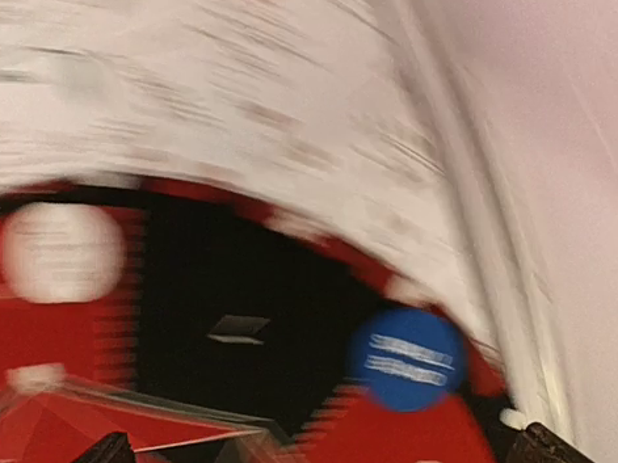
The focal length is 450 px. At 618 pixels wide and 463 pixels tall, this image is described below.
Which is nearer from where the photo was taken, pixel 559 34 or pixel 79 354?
pixel 559 34

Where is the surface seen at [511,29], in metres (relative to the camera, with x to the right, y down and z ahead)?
(0.108, -0.109, 0.207)

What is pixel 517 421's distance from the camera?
0.684 ft

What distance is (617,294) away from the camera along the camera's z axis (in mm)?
176

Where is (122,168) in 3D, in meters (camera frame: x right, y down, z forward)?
(-0.094, -0.032, 0.211)

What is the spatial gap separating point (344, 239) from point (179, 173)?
87mm

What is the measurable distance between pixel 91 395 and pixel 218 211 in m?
0.116

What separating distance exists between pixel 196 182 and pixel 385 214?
93mm

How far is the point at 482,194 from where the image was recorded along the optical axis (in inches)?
8.72

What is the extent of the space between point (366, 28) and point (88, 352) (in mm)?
223

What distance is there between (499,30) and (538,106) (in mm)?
48

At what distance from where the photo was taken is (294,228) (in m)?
0.212

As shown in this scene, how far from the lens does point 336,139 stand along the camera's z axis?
0.712 ft

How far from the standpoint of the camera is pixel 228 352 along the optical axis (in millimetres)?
206

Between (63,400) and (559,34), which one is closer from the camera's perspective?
(559,34)

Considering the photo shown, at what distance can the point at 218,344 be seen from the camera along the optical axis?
20.6 centimetres

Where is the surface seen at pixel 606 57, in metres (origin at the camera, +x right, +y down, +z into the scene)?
(0.126, -0.074, 0.151)

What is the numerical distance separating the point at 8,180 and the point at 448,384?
0.258 m

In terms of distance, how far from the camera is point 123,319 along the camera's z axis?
20.5cm

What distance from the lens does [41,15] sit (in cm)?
21.6
